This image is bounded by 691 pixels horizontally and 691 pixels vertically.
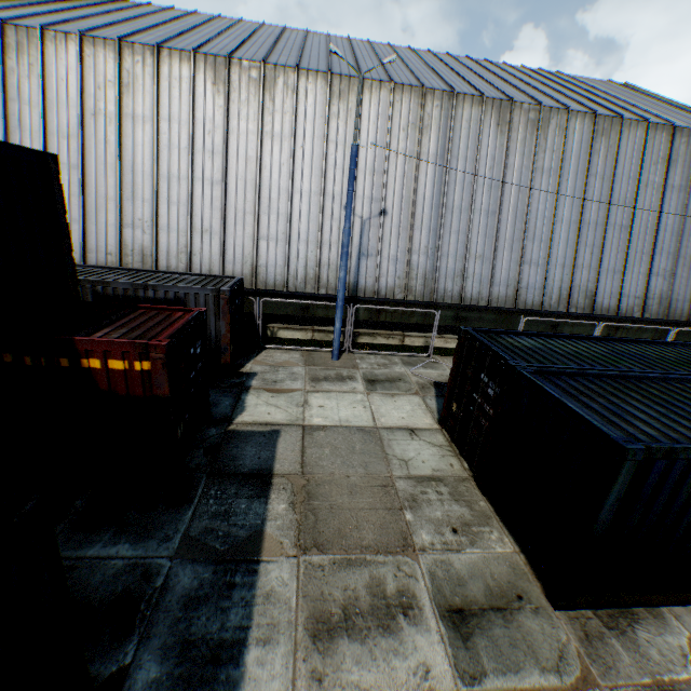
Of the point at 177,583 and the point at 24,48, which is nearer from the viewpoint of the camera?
the point at 177,583

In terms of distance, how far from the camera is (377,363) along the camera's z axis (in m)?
14.2

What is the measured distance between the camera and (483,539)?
6.50 metres

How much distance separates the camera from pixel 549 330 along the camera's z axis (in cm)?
1823

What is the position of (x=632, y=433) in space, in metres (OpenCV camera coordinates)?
(4.10, 1.26, 4.94)

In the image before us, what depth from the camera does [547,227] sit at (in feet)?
56.7

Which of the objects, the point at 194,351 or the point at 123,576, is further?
the point at 194,351

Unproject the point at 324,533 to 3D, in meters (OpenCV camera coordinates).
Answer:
(-0.38, 3.42, 6.28)

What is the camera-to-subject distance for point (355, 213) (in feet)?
53.0

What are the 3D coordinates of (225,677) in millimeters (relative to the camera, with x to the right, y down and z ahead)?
(-1469, 4050, 4215)

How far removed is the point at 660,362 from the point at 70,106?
73.5ft

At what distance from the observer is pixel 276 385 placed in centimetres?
1151

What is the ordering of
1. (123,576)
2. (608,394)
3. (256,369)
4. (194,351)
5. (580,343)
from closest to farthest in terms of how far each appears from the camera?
(123,576) → (608,394) → (194,351) → (580,343) → (256,369)

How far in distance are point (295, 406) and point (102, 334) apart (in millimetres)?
5335

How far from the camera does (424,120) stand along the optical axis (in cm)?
1599

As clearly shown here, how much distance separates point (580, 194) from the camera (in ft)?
56.7

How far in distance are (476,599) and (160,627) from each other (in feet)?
15.1

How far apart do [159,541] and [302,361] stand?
333 inches

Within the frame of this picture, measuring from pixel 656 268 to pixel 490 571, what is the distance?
66.5 feet

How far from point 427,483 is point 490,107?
17.3m

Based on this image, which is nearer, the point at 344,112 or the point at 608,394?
the point at 608,394

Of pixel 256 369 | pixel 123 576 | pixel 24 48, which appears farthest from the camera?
pixel 24 48

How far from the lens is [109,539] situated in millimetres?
5777
